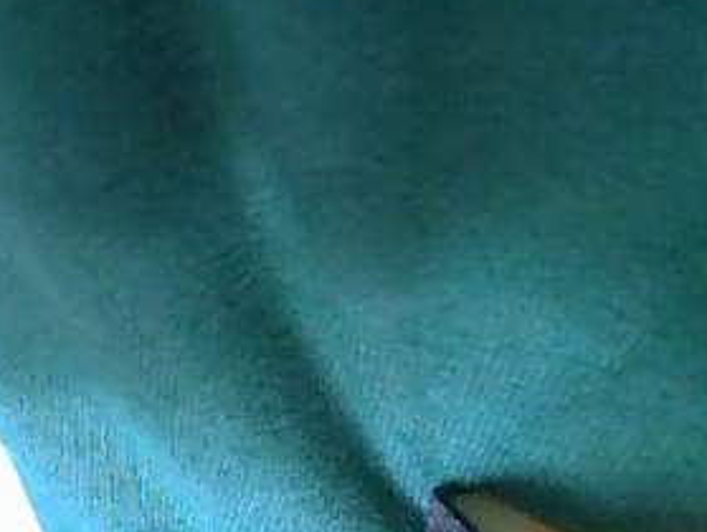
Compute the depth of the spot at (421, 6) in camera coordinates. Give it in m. 0.064
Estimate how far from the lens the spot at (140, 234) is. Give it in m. 0.085
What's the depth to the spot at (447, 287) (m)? 0.080
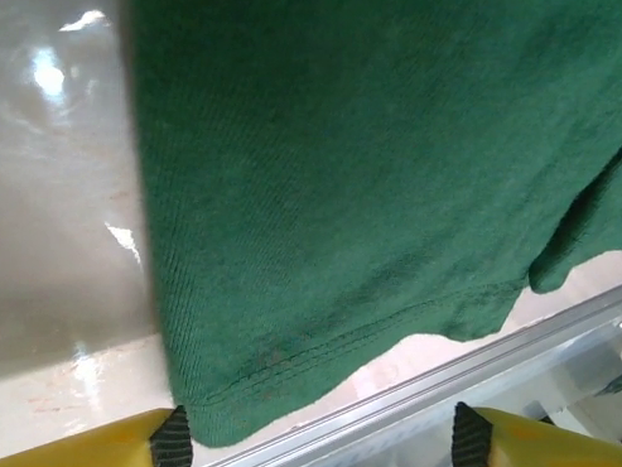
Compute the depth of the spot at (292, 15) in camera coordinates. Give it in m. 0.065
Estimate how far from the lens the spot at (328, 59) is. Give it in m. 0.073
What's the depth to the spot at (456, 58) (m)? 0.084
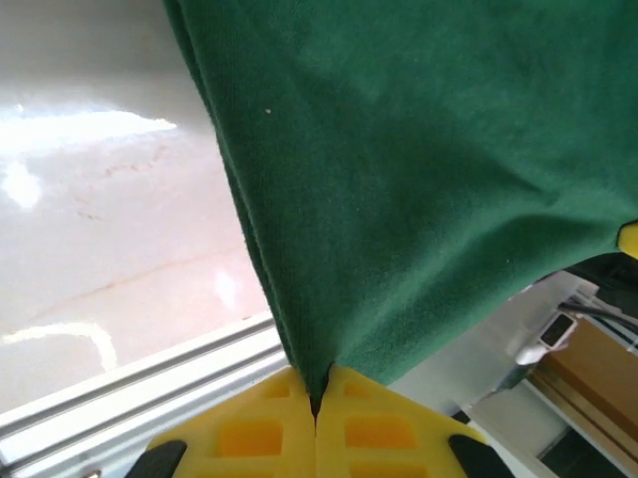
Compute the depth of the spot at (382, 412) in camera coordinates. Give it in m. 0.072
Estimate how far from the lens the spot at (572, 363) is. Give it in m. 1.095
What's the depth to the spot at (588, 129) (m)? 0.223
